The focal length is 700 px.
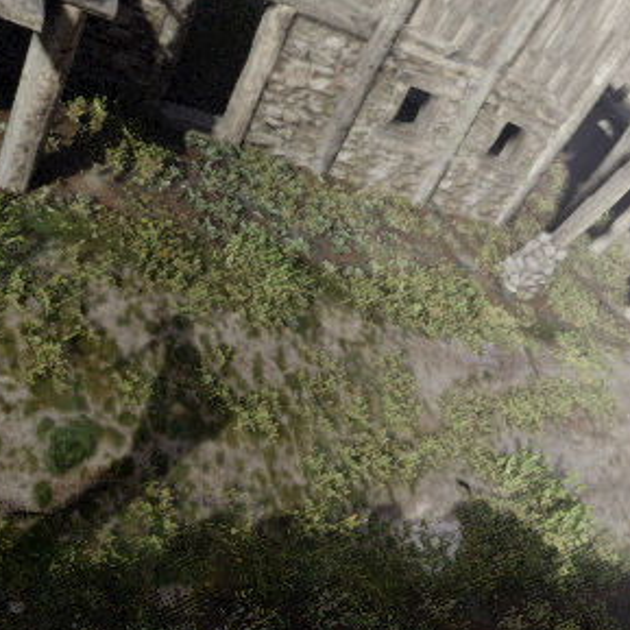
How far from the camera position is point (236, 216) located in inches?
415

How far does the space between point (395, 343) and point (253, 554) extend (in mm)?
4433

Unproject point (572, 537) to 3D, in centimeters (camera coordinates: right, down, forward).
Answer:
(377, 326, 994)

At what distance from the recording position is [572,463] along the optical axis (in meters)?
11.0

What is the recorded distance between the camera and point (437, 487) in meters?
9.06

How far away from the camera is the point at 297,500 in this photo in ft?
25.6

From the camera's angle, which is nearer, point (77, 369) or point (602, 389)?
point (77, 369)

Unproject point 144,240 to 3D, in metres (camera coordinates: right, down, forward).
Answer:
(-2.20, -0.96, 9.28)

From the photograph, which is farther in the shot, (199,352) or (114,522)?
(199,352)

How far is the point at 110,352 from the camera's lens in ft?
25.6

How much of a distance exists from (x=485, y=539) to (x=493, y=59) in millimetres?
8135

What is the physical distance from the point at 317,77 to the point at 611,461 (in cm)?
815

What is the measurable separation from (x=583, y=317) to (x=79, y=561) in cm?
1175

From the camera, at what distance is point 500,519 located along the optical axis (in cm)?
918

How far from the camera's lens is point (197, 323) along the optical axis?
8.72 metres

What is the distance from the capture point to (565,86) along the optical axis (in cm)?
1311

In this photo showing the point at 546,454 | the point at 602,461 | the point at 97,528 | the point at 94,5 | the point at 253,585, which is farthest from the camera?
the point at 602,461

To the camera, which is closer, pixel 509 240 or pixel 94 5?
pixel 94 5

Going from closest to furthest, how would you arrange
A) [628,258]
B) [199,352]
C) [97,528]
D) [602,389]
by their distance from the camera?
[97,528] → [199,352] → [602,389] → [628,258]

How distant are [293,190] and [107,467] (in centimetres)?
620

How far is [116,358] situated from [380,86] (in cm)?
684

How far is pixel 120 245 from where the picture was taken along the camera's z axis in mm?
8926

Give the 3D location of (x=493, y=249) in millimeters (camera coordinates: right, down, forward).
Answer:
(3804, -1363, 14570)
